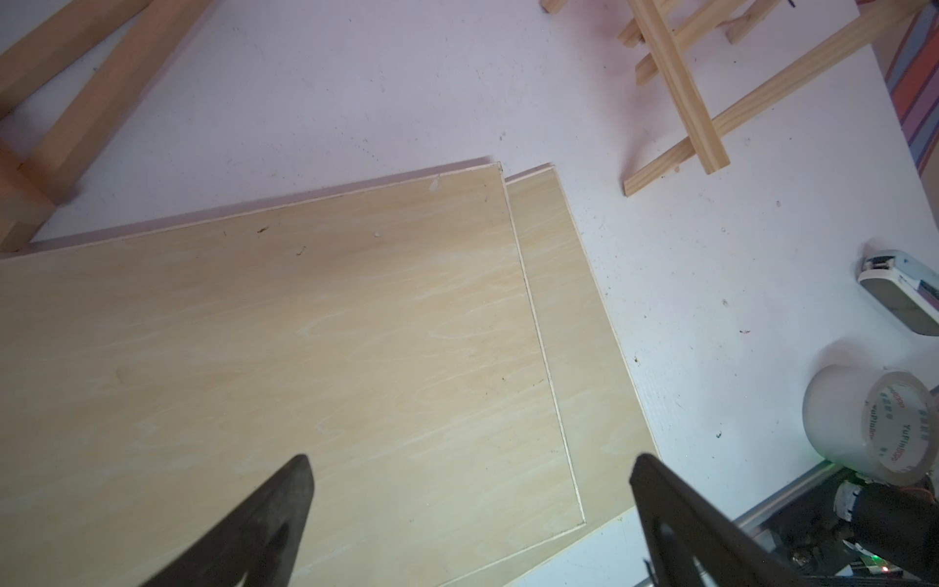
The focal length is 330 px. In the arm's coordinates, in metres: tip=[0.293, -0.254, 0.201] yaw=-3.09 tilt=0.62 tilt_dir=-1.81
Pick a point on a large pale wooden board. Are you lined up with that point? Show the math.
Large pale wooden board: pixel (327, 328)
Going straight down, the gripper lands at: (427, 380)
Error right in the picture ≈ -0.080 m
Error up in the picture ≈ 0.040 m
Picture right, in the arm's axes = (cos(yaw), sin(yaw)) = (cos(-3.09), sin(-3.09)) = (-0.999, -0.052)
Picture up, in the arm's axes = (-sin(yaw), cos(yaw)) = (0.052, -0.999)
Move = error right × picture right + error up × picture up = -0.080 × (-0.999, -0.052) + 0.040 × (0.052, -0.999) = (0.082, -0.036) m
New position = tip + move = (0.293, -0.254) + (0.082, -0.036) = (0.375, -0.290) m
Distance to move = √(0.082² + (-0.036)²) = 0.090 m
Lined up (within 0.02 m)? 0.090 ≥ 0.02, so no
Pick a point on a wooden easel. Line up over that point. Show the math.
Wooden easel: pixel (663, 43)
Going straight down, the gripper lands at: (427, 380)
Error right in the picture ≈ 0.163 m
Error up in the picture ≈ 0.235 m
Picture right, in the arm's axes = (cos(yaw), sin(yaw)) = (cos(-3.09), sin(-3.09)) = (-0.999, -0.052)
Picture up, in the arm's axes = (-sin(yaw), cos(yaw)) = (0.052, -0.999)
Move = error right × picture right + error up × picture up = 0.163 × (-0.999, -0.052) + 0.235 × (0.052, -0.999) = (-0.151, -0.243) m
New position = tip + move = (0.293, -0.254) + (-0.151, -0.243) = (0.142, -0.497) m
Distance to move = √((-0.151)² + (-0.243)²) = 0.286 m
Lined up before moving (within 0.02 m)? 0.286 ≥ 0.02, so no
